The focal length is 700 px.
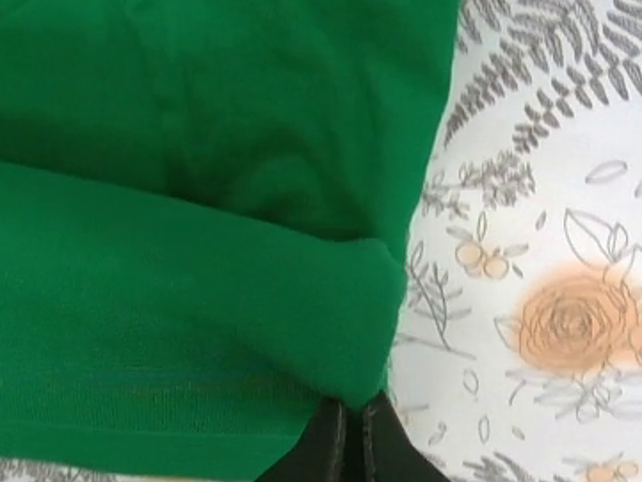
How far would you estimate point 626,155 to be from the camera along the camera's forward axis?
0.209 m

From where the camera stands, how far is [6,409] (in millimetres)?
177

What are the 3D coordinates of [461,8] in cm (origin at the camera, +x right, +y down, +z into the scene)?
(3.9, -6.3, 19.5)

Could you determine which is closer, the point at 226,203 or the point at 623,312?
the point at 226,203

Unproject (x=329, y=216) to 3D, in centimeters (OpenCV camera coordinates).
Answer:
(0.3, -0.7, 20.9)

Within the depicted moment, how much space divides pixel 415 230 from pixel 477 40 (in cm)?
6.1

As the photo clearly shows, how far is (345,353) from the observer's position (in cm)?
15.4

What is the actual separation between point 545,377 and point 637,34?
0.122 meters

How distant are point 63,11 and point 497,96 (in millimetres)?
122

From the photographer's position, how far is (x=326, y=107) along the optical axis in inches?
7.89

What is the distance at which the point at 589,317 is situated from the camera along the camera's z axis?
23.7cm

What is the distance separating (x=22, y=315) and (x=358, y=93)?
0.104 m

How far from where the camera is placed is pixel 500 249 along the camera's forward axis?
22.8 centimetres

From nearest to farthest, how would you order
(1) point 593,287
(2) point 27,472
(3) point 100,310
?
(3) point 100,310
(1) point 593,287
(2) point 27,472

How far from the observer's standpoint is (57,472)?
297 millimetres

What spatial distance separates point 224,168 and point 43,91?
0.179 feet

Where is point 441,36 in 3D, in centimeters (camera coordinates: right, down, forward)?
(3.2, -5.4, 19.0)

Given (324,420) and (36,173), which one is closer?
(324,420)

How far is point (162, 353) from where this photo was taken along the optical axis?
6.61 inches

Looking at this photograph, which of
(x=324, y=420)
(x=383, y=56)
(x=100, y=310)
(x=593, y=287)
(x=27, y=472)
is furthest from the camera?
(x=27, y=472)

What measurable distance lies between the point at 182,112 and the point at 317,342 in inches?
3.34

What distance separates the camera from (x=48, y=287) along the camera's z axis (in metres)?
0.170

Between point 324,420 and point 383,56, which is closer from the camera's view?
point 324,420
